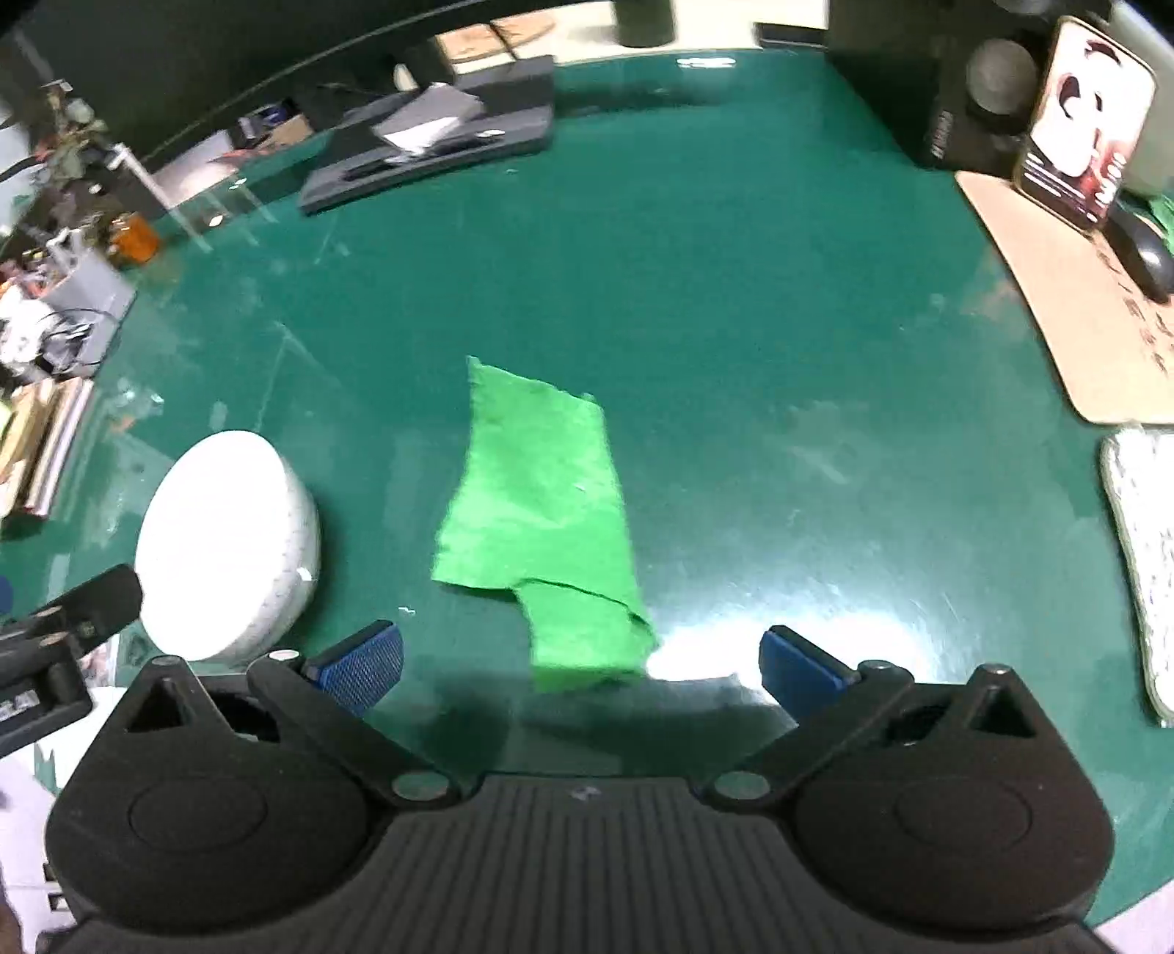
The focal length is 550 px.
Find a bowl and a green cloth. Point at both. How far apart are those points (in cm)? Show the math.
Bowl: at (228, 544), depth ≈ 19.6 cm
Green cloth: at (544, 514), depth ≈ 21.6 cm
Offset across the image ≈ 13.5 cm
Depth offset = 21.6 - 19.6 = 2.0 cm
Distance = √(offset across the image² + depth offset²) = √(13.5² + 2.0²) = 13.6 cm
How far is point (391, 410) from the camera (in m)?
0.268
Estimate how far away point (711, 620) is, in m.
0.202
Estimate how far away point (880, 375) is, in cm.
22.6
